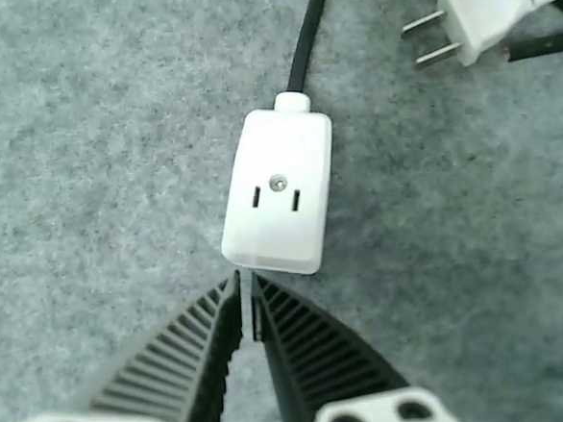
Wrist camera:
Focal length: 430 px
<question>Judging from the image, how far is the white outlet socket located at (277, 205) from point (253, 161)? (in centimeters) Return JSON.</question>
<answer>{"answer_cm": 1.6}</answer>
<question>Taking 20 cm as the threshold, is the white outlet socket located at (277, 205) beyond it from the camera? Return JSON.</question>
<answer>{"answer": false}</answer>
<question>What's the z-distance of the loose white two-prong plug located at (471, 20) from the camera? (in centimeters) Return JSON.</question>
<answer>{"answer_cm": 13.4}</answer>
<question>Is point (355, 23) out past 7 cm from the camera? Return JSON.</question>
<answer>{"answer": true}</answer>
